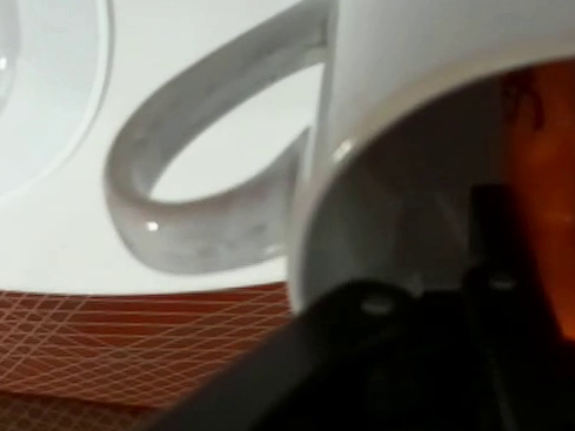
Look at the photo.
Relative to the camera, is the spot at pixel 219,126 nearer than the spot at pixel 1,332? Answer yes or no.
=> yes
Can you tell how far the spot at pixel 550,184 is from the camera in cm?
=> 15.7 cm
The spot at pixel 546,176 — depth in cm?
=> 15.8 cm
When you look at this photo, can you tell me which of the two, the spot at pixel 327,8 or the spot at pixel 385,107, is positioned farther away from the camera that took it?
=> the spot at pixel 327,8
What's the depth of the spot at pixel 482,170 in this frame in cm?
=> 18.9 cm
